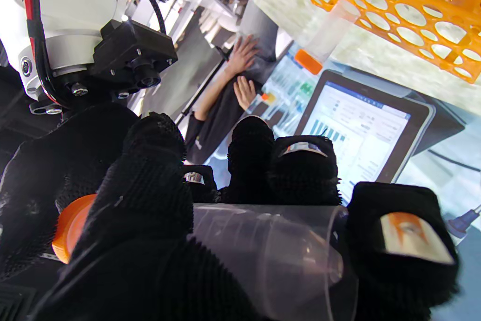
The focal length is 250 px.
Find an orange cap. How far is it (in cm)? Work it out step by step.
Pixel: (305, 59)
Edge pixels: (297, 53), (319, 71)
Apparent size = √((319 − 297)² + (71 − 53)²) = 28 px
Real size ≈ 3.3 cm
Distance = focal length × real size / apparent size = 250 × 3.3 / 28 = 29.5 cm
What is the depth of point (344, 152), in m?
0.758
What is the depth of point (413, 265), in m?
0.061
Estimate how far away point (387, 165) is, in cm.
65.5
